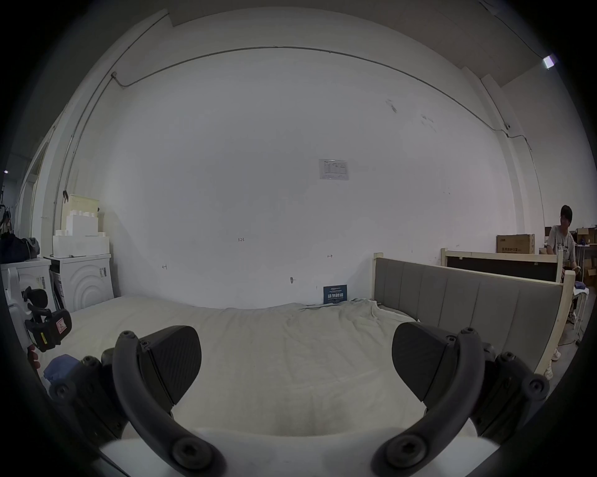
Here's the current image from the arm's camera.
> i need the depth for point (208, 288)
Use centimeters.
112.3 cm or so.
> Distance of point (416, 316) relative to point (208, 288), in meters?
I get 1.286 m.
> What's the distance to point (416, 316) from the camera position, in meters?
It's about 0.667 m away.
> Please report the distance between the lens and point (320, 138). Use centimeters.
Close to 122.8 cm.
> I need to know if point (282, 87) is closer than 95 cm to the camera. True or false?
False.
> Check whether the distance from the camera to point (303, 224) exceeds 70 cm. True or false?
True.
